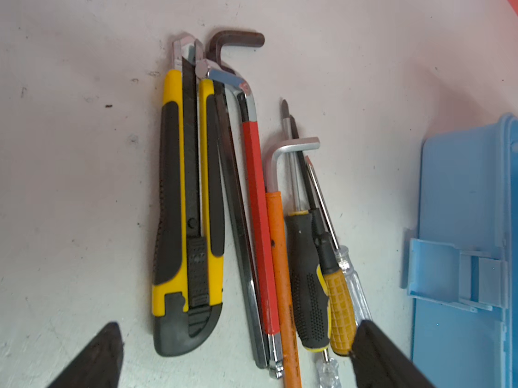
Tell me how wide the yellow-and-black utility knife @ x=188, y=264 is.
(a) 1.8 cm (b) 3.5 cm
(b) 3.5 cm
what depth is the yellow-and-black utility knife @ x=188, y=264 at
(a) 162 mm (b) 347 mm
(a) 162 mm
